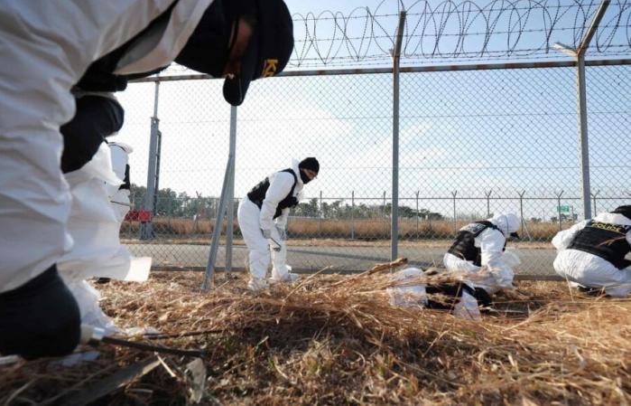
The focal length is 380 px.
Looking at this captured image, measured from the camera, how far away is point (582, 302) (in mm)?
2022

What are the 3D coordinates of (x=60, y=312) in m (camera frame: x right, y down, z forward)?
(-0.46, 0.20, 0.69)

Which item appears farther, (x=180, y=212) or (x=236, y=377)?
(x=180, y=212)

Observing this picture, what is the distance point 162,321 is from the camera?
5.73 ft

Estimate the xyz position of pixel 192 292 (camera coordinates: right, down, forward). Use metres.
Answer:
(-0.72, 0.52, 2.24)

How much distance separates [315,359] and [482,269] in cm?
149

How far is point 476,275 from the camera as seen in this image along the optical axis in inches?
83.3

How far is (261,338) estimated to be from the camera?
1516mm

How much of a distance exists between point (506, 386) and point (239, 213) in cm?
454

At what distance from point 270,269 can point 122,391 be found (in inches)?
210

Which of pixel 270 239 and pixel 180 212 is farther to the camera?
pixel 180 212

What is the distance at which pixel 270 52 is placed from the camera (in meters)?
1.12

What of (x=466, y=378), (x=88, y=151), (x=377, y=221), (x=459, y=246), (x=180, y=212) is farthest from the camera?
(x=377, y=221)

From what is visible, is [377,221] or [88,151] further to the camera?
[377,221]

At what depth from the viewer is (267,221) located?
5.00 m

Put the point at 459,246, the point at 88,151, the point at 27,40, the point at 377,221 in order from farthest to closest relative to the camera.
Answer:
the point at 377,221
the point at 459,246
the point at 88,151
the point at 27,40

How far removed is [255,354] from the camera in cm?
142

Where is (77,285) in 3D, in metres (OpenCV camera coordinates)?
(-0.97, 0.33, 1.55)

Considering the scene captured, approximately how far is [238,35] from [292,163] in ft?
13.3

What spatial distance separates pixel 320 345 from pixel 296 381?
206 mm

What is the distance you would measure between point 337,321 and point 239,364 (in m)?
0.44

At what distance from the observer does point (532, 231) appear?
42.0ft

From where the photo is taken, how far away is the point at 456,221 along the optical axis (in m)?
12.8
